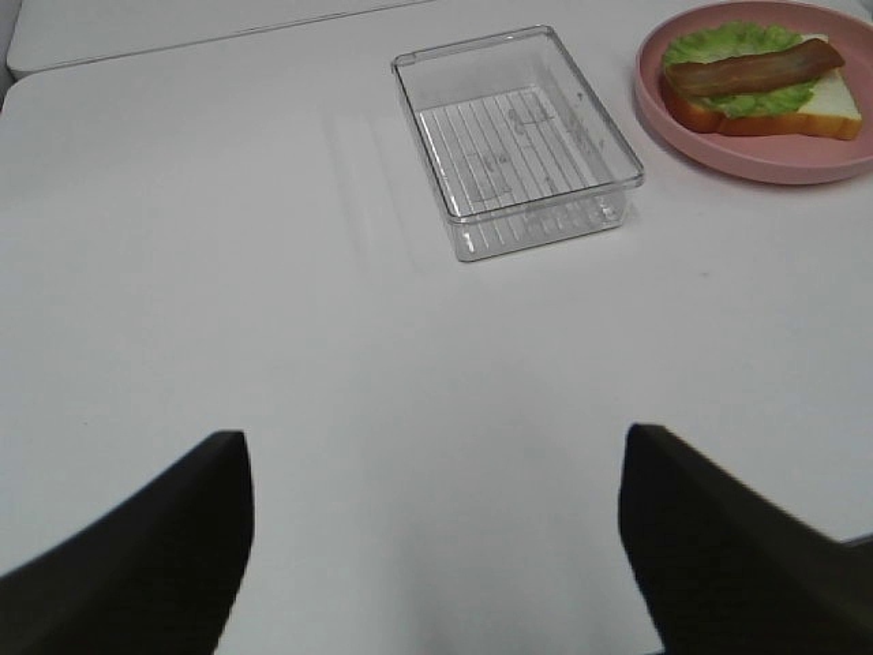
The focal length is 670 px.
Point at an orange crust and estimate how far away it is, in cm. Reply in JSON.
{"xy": [689, 115], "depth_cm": 51.8}
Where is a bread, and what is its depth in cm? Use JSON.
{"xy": [828, 115], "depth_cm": 49.9}
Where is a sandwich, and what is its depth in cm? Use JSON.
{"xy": [738, 78], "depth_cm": 51.3}
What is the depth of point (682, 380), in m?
0.40
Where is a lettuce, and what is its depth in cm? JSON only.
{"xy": [738, 37], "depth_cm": 55.5}
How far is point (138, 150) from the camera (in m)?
0.56
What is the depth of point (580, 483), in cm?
36.3
